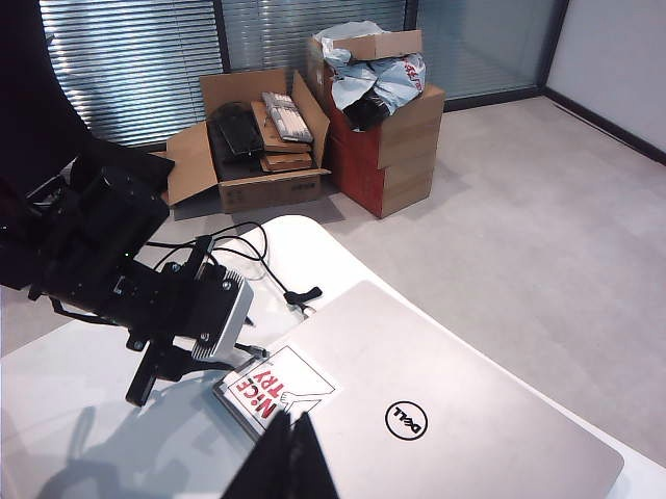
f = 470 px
Operator: Find the distance between point column 412, row 339 and the camera. Measure in metres. A rough figure will do.
Robot: 0.53m
Operator: Is point column 83, row 306 more distant from the camera than 0.6m? (yes/no)
Robot: no
Operator: Find the depth of point column 117, row 357. Measure in metres. A rough figure will do.
Robot: 0.53m
Operator: distance point column 352, row 209 and point column 486, row 146
Measure in metres. A rough figure will do.
Robot: 0.88m
